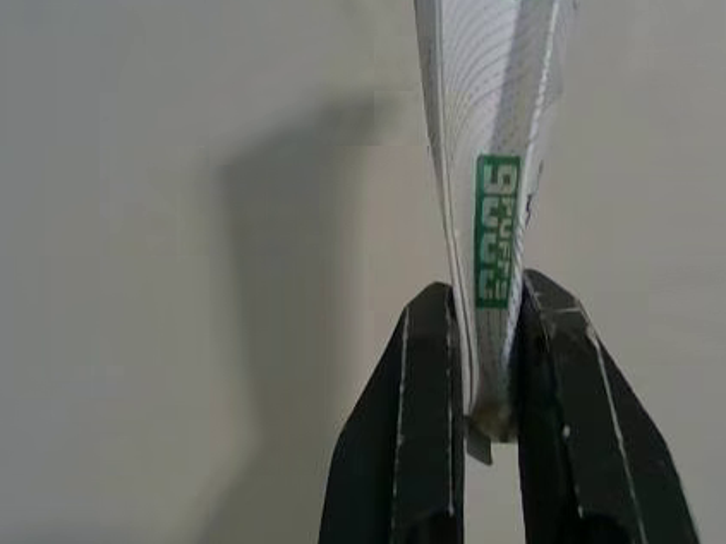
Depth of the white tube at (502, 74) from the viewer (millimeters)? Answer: 86 mm
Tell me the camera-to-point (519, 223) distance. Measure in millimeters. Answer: 87 mm
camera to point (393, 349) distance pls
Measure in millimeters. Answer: 84 mm
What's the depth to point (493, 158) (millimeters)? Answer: 86 mm
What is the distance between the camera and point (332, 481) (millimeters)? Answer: 72 mm
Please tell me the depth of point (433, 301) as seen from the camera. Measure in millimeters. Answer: 90 mm
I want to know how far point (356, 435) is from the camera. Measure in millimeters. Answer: 76 mm
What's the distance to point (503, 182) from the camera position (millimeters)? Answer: 86 mm
